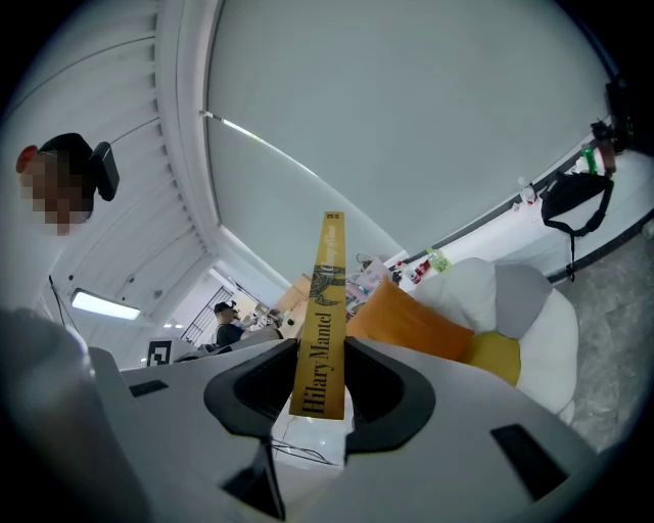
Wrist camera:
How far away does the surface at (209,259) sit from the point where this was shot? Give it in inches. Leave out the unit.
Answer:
111.4
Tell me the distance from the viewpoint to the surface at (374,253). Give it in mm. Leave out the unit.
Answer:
1279
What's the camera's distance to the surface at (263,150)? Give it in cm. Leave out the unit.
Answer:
97.5
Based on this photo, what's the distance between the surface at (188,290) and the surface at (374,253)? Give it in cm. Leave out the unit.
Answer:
332.7
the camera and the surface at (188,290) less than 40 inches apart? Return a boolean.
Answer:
false
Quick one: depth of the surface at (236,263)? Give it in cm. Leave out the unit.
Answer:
255.1
